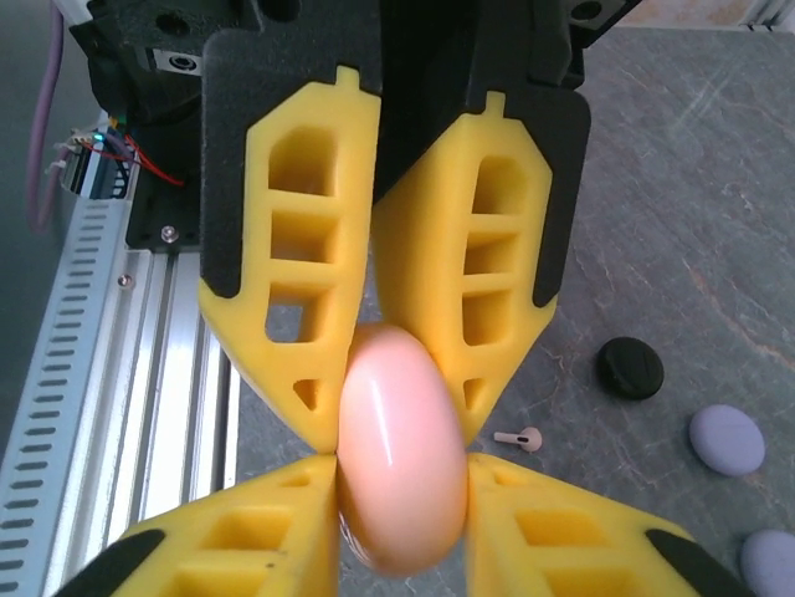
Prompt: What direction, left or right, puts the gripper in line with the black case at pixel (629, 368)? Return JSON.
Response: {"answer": "right"}

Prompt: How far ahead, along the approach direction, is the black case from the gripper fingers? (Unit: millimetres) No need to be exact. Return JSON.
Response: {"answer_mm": 229}

